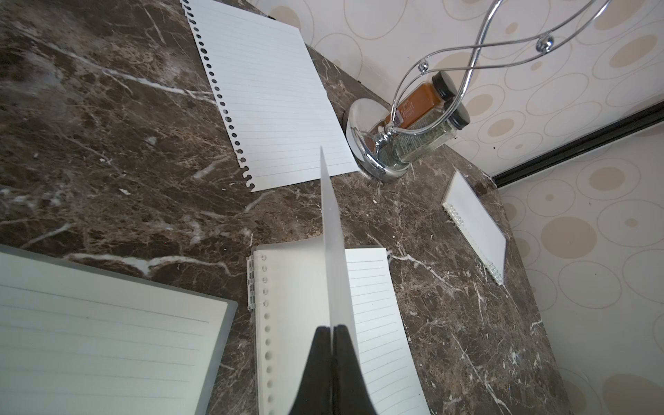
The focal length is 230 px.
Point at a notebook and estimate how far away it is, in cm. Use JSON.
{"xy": [464, 208], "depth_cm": 50.7}
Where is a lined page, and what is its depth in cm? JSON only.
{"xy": [270, 95], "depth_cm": 30.4}
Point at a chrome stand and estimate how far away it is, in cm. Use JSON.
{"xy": [365, 113], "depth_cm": 38.8}
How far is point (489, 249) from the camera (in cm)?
50.9
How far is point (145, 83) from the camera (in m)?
0.218
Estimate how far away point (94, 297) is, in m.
0.149
